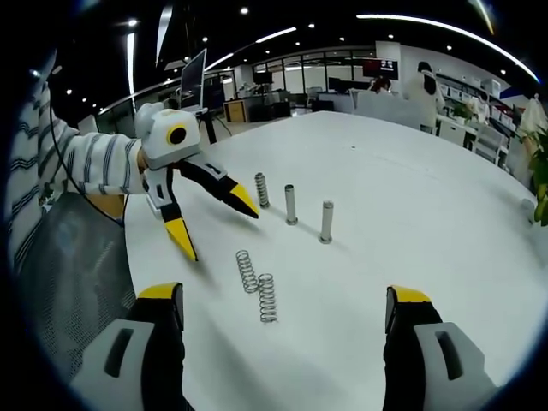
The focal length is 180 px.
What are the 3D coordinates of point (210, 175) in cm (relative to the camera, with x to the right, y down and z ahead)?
(-9.1, -4.4, 22.0)

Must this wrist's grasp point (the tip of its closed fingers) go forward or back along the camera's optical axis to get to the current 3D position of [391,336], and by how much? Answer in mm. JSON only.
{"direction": "back", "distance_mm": 64}

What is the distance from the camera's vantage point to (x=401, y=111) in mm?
869

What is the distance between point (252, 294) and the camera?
6.95 inches

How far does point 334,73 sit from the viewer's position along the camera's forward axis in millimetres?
4105

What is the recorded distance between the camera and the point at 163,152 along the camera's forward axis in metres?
0.177

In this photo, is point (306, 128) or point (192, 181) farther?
point (306, 128)

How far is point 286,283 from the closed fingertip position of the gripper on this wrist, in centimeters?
6.1

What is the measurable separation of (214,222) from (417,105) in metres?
1.343

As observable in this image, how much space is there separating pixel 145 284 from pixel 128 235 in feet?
0.532

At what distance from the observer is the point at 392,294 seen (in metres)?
0.087

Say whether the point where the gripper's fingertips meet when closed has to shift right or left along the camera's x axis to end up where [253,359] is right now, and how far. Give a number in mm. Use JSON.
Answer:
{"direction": "left", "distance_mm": 28}

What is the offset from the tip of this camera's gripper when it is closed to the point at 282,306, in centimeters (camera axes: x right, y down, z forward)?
(-0.3, 3.6, 3.7)

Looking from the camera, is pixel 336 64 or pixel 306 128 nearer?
pixel 306 128

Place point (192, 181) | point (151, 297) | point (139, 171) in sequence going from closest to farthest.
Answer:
point (151, 297) < point (139, 171) < point (192, 181)

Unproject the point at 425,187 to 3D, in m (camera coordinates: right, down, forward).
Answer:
(0.308, -0.047, 0.296)

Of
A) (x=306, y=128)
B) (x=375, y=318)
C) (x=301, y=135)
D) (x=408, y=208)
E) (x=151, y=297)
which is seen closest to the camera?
(x=151, y=297)

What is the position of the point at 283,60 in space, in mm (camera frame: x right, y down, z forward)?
(99, -4820, 4433)

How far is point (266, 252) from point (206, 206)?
16.2 centimetres

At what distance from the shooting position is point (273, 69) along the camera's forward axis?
4743mm

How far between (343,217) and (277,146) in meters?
0.351

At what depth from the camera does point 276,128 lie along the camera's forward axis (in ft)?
2.383

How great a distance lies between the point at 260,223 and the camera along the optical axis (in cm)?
26.5

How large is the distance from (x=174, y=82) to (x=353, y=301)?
22.805 feet

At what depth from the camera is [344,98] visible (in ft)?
11.775

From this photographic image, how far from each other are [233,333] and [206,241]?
14.1 cm

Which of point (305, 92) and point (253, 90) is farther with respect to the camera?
point (305, 92)
